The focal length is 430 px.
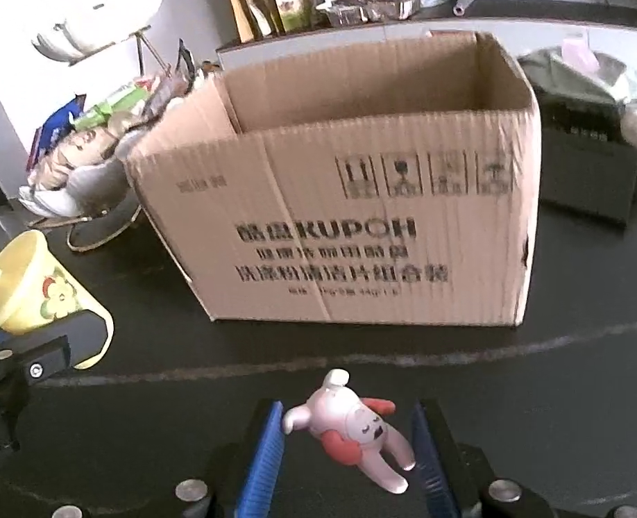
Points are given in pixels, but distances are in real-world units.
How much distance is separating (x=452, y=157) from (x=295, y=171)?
0.076m

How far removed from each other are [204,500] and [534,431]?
19.7 centimetres

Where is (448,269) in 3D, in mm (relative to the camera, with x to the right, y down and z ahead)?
(72, 5, 230)

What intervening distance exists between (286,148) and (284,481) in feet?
0.589

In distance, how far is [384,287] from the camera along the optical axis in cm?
25.4

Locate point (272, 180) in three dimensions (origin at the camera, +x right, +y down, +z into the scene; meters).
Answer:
(-0.024, -0.040, 0.216)

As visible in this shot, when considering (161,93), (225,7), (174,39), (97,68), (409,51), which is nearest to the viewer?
(409,51)

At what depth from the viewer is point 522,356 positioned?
235 mm

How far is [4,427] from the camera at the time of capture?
8.6 centimetres

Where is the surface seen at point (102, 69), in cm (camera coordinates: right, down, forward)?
(-126.1, -111.7, 207.2)

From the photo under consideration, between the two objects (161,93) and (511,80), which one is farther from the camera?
(161,93)

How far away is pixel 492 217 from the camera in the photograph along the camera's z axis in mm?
197

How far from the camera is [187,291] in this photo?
0.372m

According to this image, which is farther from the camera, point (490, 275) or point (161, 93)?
point (161, 93)

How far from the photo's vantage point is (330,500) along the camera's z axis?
0.204 m

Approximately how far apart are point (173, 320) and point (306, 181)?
202 millimetres

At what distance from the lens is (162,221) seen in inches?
10.19

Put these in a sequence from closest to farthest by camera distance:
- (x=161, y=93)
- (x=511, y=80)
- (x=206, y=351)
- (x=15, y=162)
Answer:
(x=511, y=80) → (x=206, y=351) → (x=161, y=93) → (x=15, y=162)

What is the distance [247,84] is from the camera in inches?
12.99

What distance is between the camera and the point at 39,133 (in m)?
0.442

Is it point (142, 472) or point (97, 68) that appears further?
point (97, 68)

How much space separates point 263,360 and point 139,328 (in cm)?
13.6

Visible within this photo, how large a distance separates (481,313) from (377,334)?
71 mm
